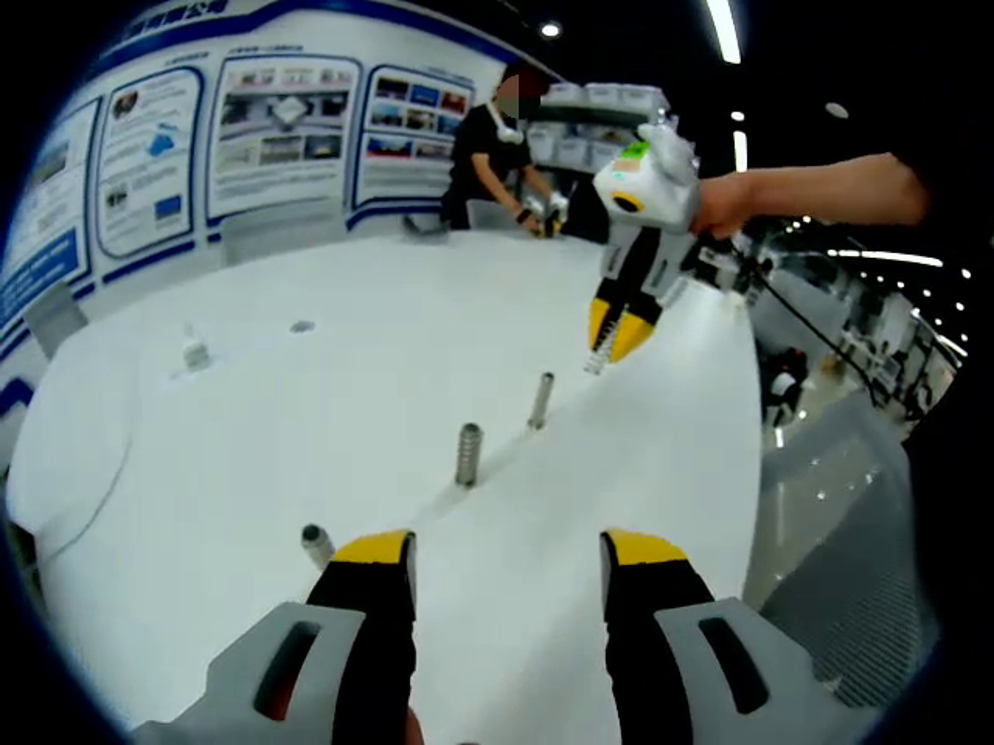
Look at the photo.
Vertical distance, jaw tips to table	9 centimetres
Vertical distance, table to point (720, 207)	24 centimetres
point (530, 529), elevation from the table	0 centimetres
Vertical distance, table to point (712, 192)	25 centimetres
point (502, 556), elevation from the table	0 centimetres
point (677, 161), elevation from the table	26 centimetres
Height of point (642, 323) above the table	12 centimetres
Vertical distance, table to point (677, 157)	26 centimetres
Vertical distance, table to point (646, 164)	25 centimetres
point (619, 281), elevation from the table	15 centimetres
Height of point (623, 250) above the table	17 centimetres
